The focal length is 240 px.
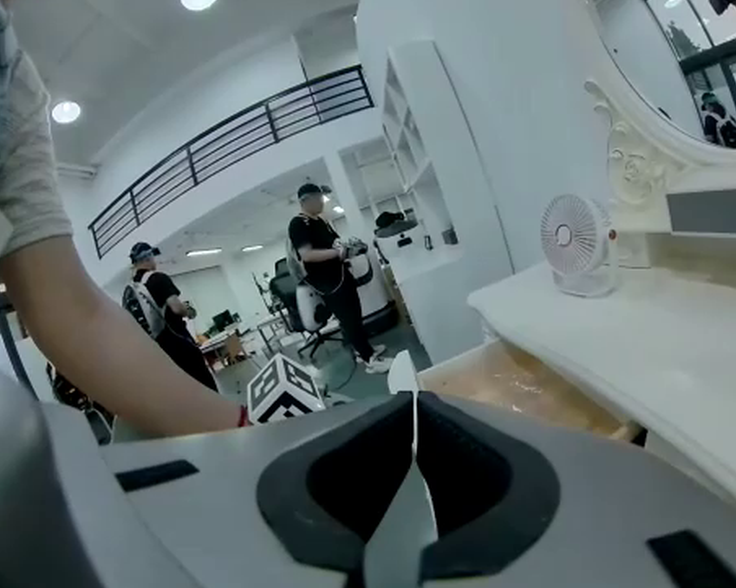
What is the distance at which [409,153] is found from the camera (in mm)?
1556

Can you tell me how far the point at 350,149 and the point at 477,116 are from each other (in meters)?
2.671

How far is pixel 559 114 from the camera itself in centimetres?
43.2

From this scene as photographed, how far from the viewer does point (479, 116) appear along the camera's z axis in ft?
2.750

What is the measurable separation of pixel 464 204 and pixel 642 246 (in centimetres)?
87.2

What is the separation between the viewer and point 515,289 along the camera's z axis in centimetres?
50.5

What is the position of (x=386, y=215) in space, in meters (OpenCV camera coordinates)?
(0.205, -0.917, 2.794)

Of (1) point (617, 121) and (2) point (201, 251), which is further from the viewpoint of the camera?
(2) point (201, 251)

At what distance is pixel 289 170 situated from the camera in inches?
126.14

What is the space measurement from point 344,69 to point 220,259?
416.3 centimetres

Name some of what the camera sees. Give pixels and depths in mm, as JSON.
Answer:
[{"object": "drawer", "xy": [533, 383], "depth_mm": 396}]

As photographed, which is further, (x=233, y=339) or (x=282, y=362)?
(x=233, y=339)

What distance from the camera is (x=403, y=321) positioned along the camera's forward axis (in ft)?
8.916

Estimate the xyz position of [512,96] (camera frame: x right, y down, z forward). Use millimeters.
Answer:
(455, -656, 577)

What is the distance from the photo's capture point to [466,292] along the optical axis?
1199 millimetres

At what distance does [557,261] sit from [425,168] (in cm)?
105.8

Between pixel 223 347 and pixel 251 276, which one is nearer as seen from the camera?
pixel 223 347

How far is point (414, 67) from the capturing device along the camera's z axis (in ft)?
2.993
